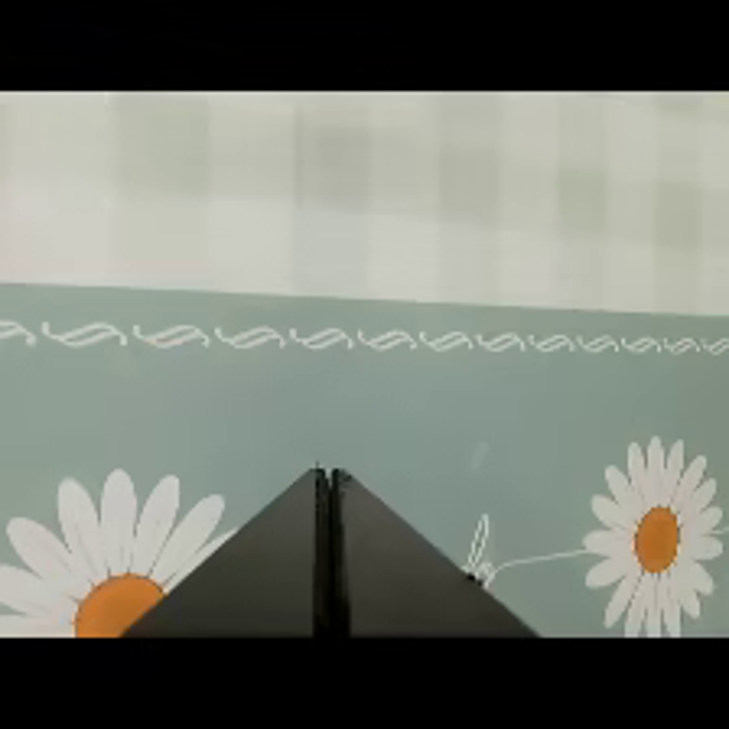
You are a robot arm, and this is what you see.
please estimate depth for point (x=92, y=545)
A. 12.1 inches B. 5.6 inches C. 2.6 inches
A
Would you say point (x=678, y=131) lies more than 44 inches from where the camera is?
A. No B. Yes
A
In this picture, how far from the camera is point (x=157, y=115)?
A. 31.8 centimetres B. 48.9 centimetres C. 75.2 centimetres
A
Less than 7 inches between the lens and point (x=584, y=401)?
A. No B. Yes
A
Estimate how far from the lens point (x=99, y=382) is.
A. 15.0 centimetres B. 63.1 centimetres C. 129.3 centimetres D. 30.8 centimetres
D
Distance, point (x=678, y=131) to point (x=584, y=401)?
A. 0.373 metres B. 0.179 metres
B
